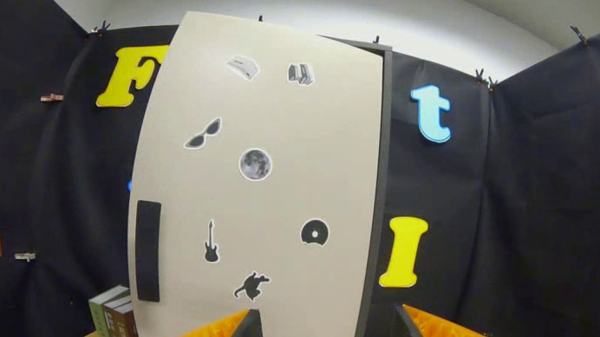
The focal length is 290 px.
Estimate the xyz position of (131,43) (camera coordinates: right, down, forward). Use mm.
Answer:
(-660, -555, 832)

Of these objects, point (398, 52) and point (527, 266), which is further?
point (398, 52)

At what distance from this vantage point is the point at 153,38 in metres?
0.857

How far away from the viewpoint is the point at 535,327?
1.596ft

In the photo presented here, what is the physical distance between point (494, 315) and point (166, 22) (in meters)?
1.863

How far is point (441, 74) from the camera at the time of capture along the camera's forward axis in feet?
3.948

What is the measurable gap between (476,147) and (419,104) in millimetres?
355

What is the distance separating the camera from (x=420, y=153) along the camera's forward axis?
3.668 feet

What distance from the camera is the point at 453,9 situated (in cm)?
149.9

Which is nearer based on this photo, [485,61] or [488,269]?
[488,269]

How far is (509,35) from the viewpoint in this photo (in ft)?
5.222

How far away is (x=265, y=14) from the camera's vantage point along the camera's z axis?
1107 mm

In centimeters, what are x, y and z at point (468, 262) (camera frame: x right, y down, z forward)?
(74.0, 46.6, 100.1)

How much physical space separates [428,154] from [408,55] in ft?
1.893

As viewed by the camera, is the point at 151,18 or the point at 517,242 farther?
the point at 151,18

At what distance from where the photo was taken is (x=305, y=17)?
1.179 metres

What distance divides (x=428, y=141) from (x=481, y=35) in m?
1.283
